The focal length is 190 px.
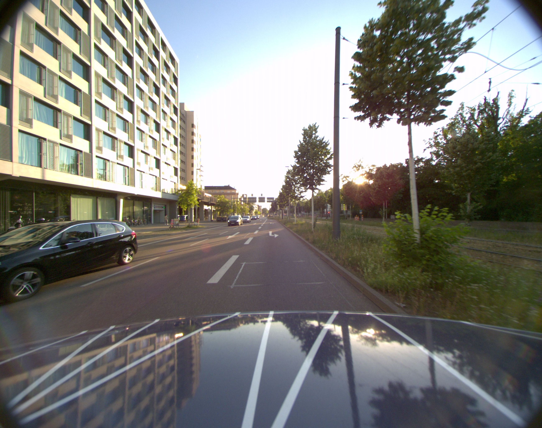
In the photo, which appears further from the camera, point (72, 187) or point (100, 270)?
point (72, 187)

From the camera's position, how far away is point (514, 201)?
799 inches

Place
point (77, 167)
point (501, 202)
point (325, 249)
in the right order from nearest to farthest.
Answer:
point (325, 249) < point (77, 167) < point (501, 202)

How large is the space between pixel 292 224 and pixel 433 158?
26.5 meters

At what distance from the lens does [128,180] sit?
926 inches

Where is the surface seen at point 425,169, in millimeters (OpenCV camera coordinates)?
(26022, -7952, 32269)

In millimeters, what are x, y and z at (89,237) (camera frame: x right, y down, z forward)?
(-5181, 620, 5409)

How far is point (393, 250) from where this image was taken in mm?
3946

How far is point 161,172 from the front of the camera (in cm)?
3038

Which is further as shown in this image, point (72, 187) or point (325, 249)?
point (72, 187)

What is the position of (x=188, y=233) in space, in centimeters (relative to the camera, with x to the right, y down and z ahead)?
(-854, 176, 1939)

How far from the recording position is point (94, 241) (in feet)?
17.9

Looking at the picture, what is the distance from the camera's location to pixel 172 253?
29.4 feet

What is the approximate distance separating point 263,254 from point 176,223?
1882 cm

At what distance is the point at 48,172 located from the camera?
14904mm

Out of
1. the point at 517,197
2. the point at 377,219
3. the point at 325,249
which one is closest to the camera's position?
the point at 325,249

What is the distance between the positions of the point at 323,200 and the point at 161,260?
161 feet

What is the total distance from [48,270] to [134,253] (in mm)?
2617

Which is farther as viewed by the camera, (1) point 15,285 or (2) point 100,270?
(2) point 100,270

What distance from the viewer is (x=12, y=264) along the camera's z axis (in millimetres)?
3706

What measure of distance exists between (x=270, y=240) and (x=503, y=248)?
1064 centimetres

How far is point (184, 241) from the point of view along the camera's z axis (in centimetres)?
1304

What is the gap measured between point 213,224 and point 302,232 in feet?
81.9
